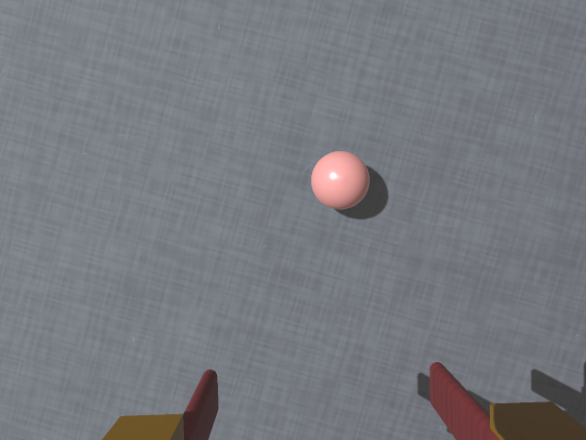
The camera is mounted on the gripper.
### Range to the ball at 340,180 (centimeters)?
about 28.1 cm

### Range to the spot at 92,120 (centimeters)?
about 32.2 cm

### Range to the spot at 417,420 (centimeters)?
about 32.6 cm

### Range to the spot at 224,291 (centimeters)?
about 32.5 cm

